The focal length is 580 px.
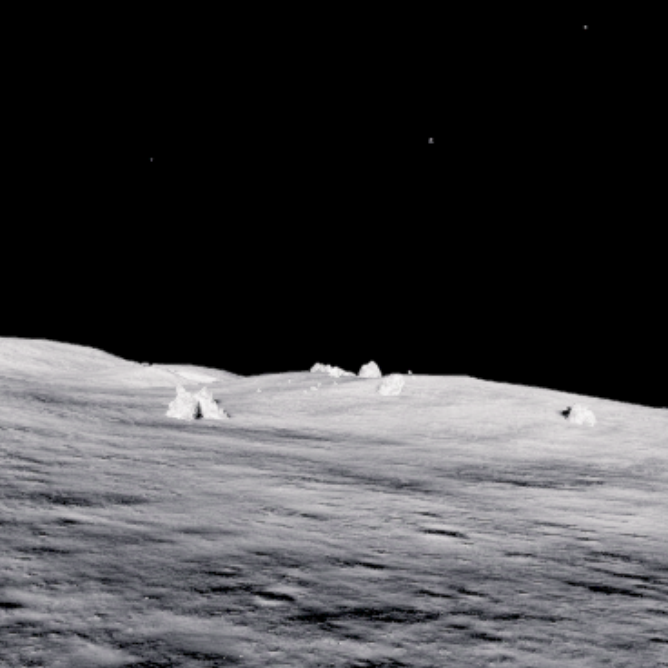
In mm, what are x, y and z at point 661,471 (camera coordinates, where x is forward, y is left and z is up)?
(45290, -27172, -11658)

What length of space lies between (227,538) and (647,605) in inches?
423

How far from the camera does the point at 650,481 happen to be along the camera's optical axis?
39.2 meters

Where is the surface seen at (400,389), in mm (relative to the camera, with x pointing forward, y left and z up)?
(76620, -9156, -7948)

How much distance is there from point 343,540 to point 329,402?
56.4m

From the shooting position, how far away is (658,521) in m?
25.0

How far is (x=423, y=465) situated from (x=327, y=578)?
86.1 ft

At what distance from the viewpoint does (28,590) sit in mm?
10958

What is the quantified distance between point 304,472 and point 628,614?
2000cm

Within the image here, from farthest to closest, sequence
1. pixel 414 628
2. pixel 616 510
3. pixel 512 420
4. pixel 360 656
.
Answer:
1. pixel 512 420
2. pixel 616 510
3. pixel 414 628
4. pixel 360 656

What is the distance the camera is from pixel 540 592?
1323 cm

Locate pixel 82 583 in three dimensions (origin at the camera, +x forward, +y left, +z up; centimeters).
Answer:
(1155, 475, -488)

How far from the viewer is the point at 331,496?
24290 millimetres

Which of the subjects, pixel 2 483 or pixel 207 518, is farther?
pixel 2 483

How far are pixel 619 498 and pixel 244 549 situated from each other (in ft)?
80.9

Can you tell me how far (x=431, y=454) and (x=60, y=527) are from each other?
33.7 m

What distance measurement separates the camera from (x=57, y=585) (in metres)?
11.4

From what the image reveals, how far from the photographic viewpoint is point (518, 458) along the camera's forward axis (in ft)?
154

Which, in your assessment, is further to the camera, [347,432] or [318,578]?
[347,432]

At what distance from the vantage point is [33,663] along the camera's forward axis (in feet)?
26.9

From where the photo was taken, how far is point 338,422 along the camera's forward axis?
6229cm

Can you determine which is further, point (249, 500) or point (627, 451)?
point (627, 451)

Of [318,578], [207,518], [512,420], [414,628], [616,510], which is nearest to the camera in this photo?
[414,628]
